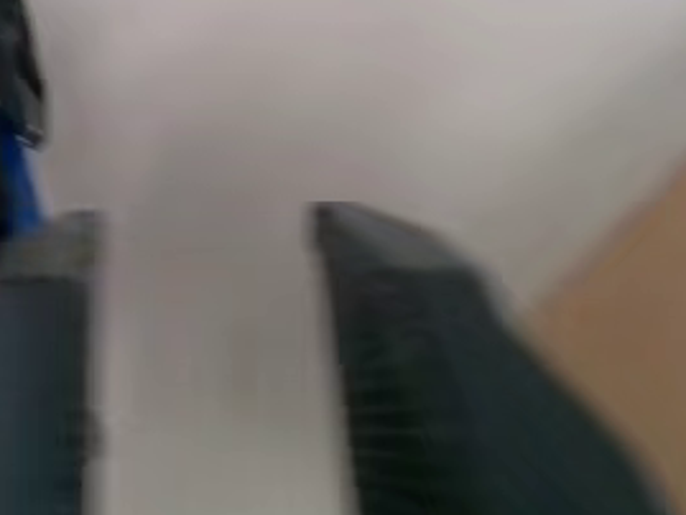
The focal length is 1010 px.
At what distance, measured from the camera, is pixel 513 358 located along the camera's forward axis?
75 millimetres

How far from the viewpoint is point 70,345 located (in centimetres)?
7.2

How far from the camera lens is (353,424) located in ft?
0.283

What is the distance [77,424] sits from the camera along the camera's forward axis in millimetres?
66

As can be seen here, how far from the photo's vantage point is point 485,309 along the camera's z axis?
7.8cm

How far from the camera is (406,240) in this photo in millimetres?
89

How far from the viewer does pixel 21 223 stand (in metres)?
0.196

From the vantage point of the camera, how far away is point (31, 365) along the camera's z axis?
7.0 cm

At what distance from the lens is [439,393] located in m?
0.071
